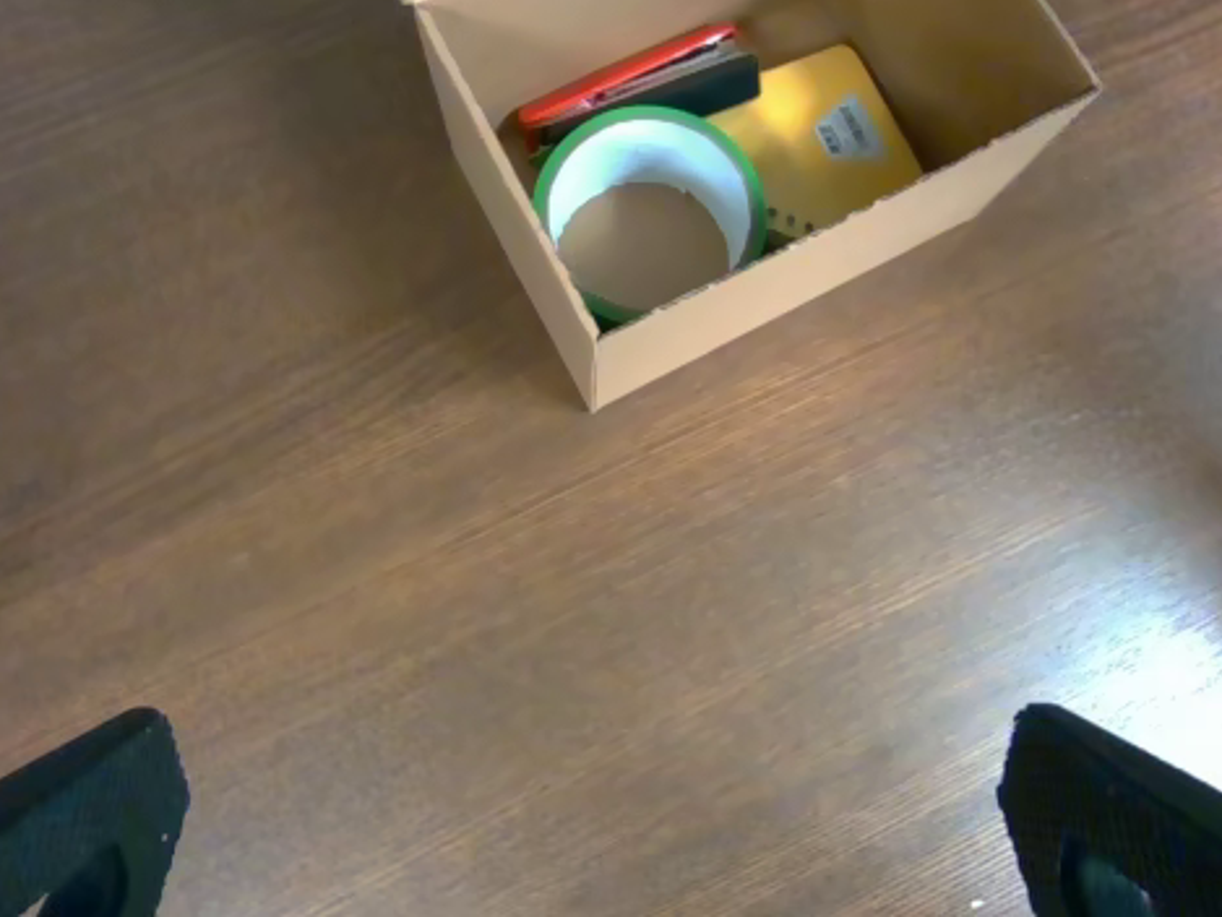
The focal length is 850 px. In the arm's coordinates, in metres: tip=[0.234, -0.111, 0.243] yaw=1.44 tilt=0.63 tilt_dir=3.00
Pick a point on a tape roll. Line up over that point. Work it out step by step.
Tape roll: pixel (650, 212)
Where the gripper would land: (596, 642)
Gap right in the image ≈ 0.022 m
Gap up in the image ≈ 0.185 m
Image right, in the arm's axes = (cos(yaw), sin(yaw)) = (cos(1.44), sin(1.44)) = (0.130, 0.991)
Image up, in the arm's axes = (-sin(yaw), cos(yaw)) = (-0.991, 0.130)
Move = gap right × image right + gap up × image up = 0.022 × (0.130, 0.991) + 0.185 × (-0.991, 0.130) = (-0.180, 0.046) m
Goal = tip + move = (0.234, -0.111) + (-0.180, 0.046) = (0.054, -0.065) m
Length of the move = √((-0.180)² + 0.046²) = 0.186 m
Lined up already (within 0.02 m)? 0.186 ≥ 0.02, so no
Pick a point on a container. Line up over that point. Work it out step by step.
Container: pixel (811, 253)
Where the gripper would land: (596, 642)
Gap right in the image ≈ 0.070 m
Gap up in the image ≈ 0.131 m
Image right, in the arm's axes = (cos(yaw), sin(yaw)) = (cos(1.44), sin(1.44)) = (0.130, 0.991)
Image up, in the arm's axes = (-sin(yaw), cos(yaw)) = (-0.991, 0.130)
Move = gap right × image right + gap up × image up = 0.070 × (0.130, 0.991) + 0.131 × (-0.991, 0.130) = (-0.121, 0.086) m
Goal = tip + move = (0.234, -0.111) + (-0.121, 0.086) = (0.113, -0.025) m
Length of the move = √((-0.121)² + 0.086²) = 0.148 m
Lined up already (within 0.02 m)? 0.148 ≥ 0.02, so no
